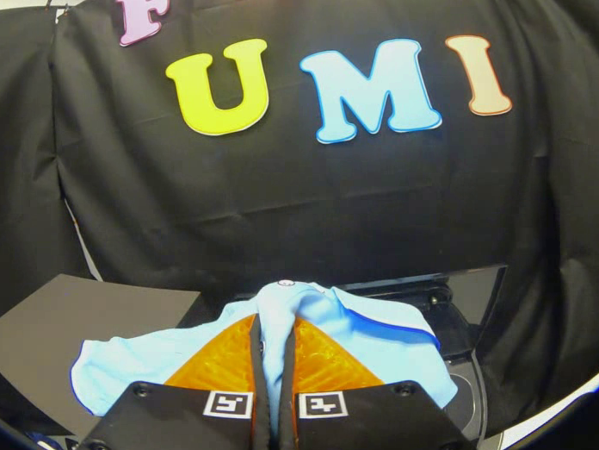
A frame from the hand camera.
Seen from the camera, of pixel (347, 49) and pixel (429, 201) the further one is pixel (429, 201).
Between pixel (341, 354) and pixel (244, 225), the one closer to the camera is pixel (341, 354).
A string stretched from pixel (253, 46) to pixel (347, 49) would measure 27.1 centimeters.
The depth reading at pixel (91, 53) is 57.7 centimeters.
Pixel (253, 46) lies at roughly 65.1 centimeters from the camera.
